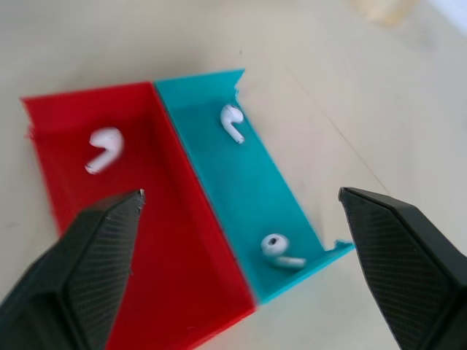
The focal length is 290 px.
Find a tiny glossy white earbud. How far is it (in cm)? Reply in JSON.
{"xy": [274, 244], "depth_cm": 19.1}
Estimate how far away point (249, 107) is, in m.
0.269
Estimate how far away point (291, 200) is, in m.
0.230
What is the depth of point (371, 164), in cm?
28.0
